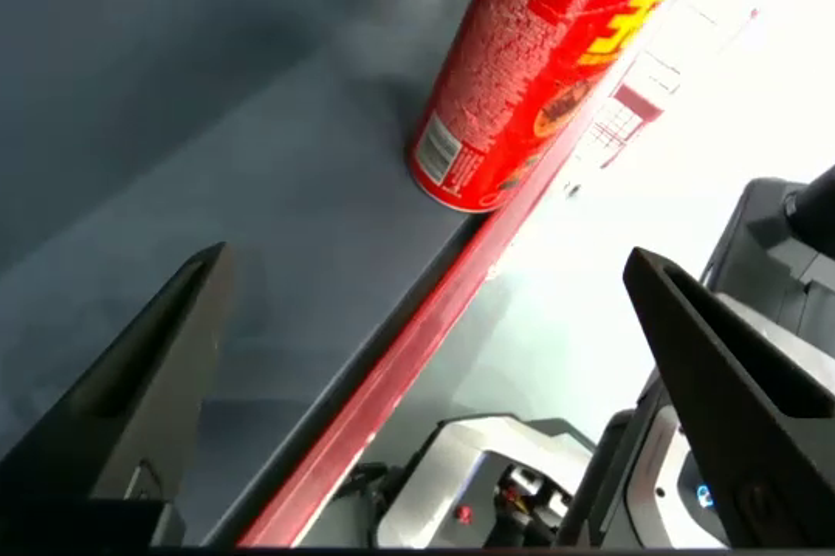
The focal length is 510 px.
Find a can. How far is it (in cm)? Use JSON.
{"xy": [538, 47], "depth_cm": 19.6}
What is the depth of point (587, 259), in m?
1.471
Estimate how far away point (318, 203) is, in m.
0.261
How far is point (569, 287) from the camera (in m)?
1.416
